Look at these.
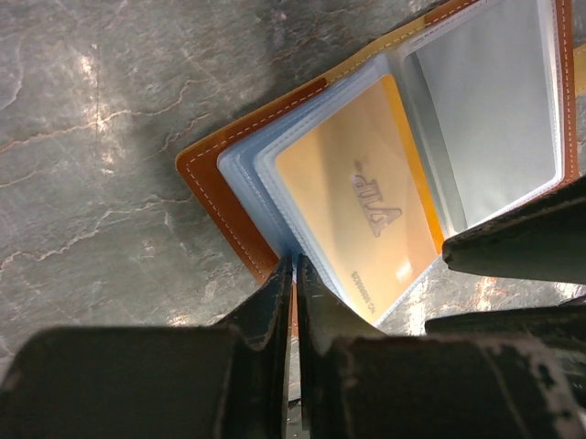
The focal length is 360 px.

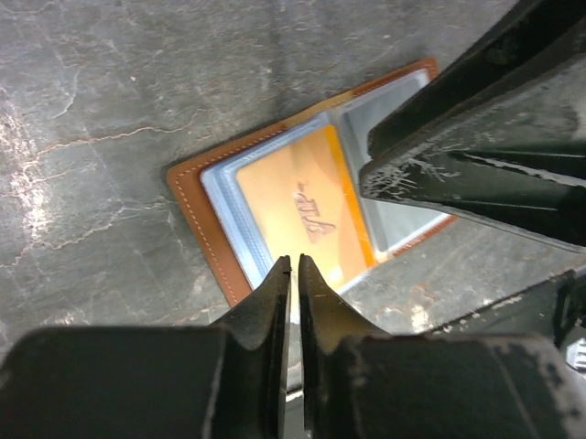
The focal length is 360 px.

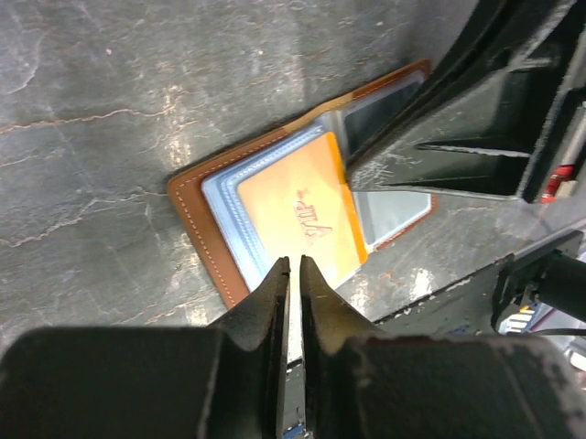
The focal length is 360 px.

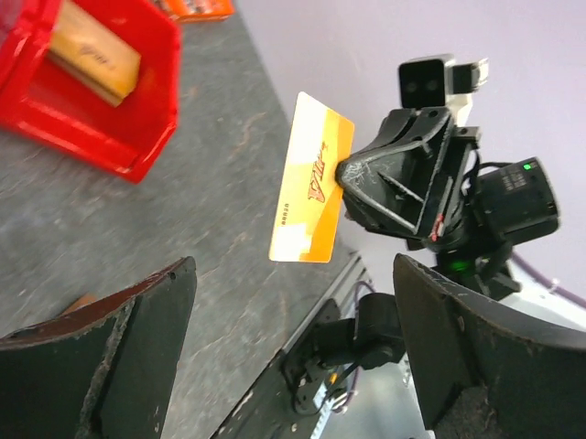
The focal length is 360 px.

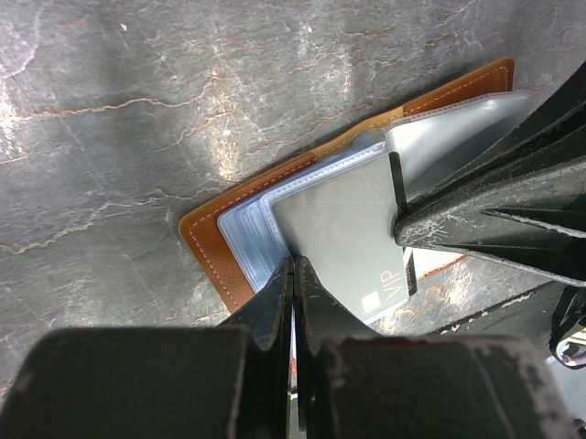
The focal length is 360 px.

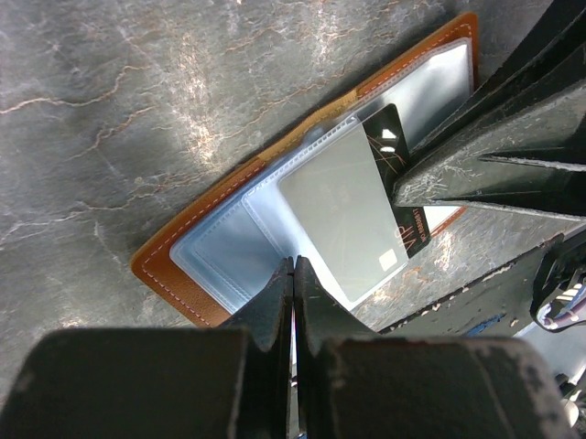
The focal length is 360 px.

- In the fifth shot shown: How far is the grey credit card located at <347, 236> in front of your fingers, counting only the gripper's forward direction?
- The gripper's remaining advance to be level with the grey credit card located at <347, 236> is 1.3 cm.
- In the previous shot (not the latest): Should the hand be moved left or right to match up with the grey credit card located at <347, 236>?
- The lateral correction needed for the grey credit card located at <347, 236> is to the right.
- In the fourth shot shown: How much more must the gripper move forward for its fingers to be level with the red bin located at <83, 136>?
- Moving straight along its axis, the tool tip reaches the level of the red bin located at <83, 136> after 16.0 cm.
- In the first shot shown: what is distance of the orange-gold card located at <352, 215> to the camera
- The z-distance from the camera to the orange-gold card located at <352, 215> is 14.2 cm.
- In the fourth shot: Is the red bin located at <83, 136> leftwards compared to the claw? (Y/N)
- Y
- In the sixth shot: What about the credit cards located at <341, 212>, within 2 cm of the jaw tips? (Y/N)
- N
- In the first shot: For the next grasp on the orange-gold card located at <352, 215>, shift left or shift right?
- Relative to my fingers, the orange-gold card located at <352, 215> is on my right.
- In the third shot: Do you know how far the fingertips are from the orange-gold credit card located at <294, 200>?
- The orange-gold credit card located at <294, 200> sits 3.8 cm from the gripper's fingertips.
